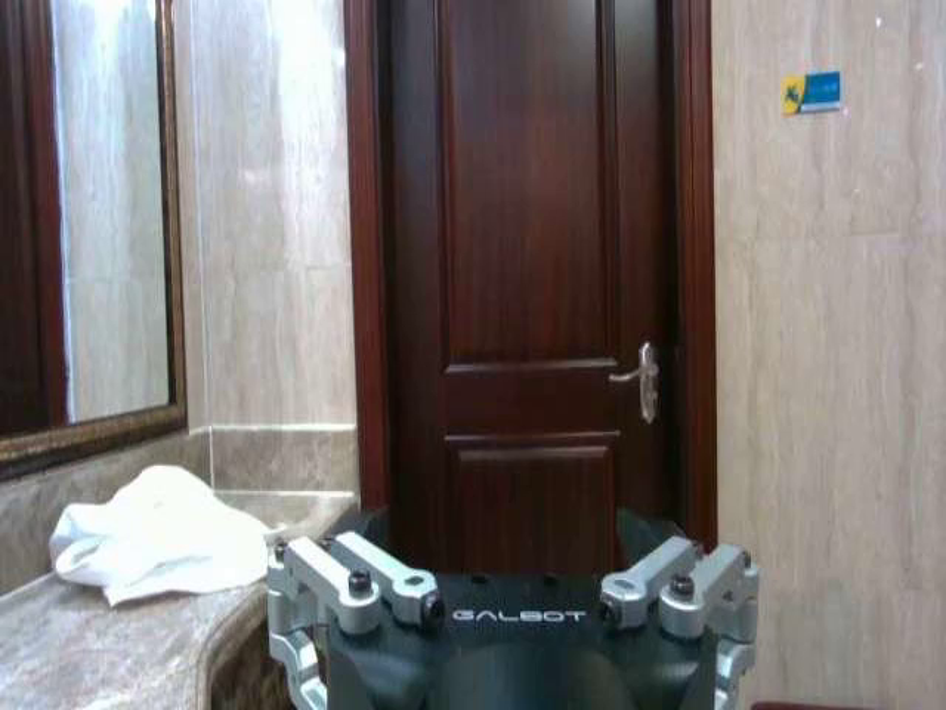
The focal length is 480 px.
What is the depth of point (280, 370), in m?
1.19
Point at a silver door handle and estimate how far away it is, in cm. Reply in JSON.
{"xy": [648, 370], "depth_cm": 120.3}
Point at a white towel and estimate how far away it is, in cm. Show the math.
Pixel: (163, 536)
Endpoints: (149, 468), (166, 590)
Size in pixels = sqrt((166 - 149)^2 + (590 - 468)^2) = 123 px
Real size ≈ 19.4 cm
Distance = focal length * real size / size in pixels = 480 * 19.4 / 123 = 75.7 cm
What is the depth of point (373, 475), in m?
1.16
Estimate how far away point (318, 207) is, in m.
1.18
